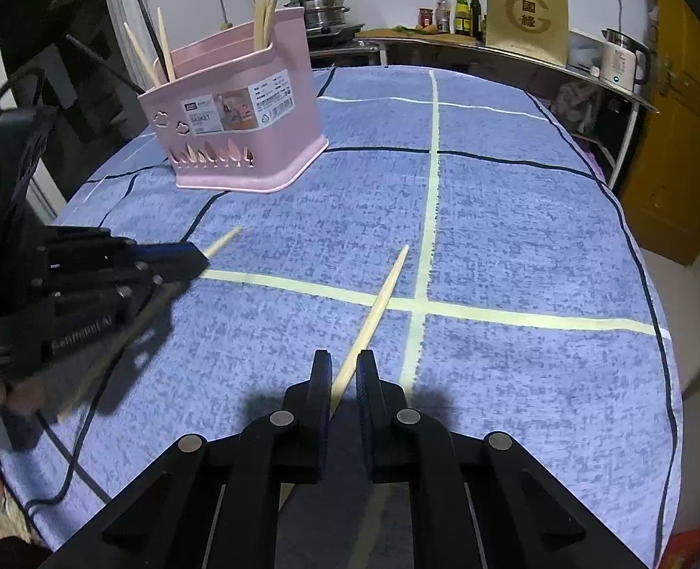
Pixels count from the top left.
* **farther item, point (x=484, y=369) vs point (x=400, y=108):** point (x=400, y=108)
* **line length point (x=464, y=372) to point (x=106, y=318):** 16.0 cm
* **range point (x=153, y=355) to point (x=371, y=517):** 14.0 cm
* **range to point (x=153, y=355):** 14.0 cm
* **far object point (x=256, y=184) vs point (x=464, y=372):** point (x=256, y=184)
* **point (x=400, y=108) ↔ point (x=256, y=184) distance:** 20.6 cm
